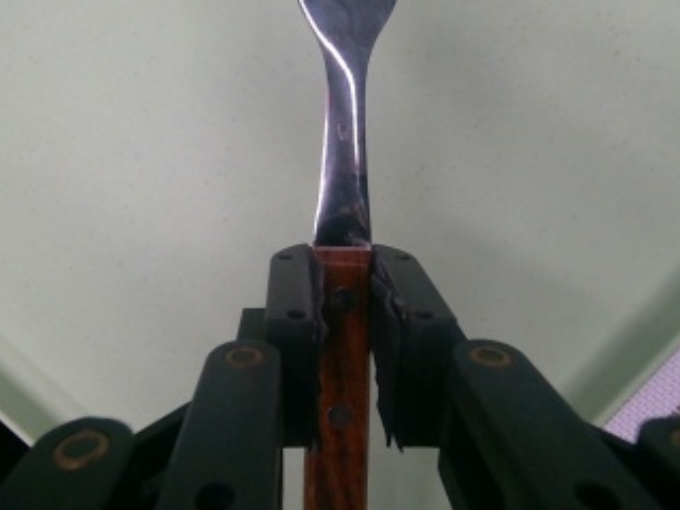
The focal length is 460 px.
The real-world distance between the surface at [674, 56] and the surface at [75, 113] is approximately 19 centimetres.
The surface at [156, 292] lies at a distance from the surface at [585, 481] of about 14 centimetres.
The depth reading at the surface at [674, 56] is 14 centimetres.
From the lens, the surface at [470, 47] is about 15 centimetres away.
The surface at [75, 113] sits 16 centimetres from the camera.
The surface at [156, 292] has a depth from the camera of 16 centimetres.
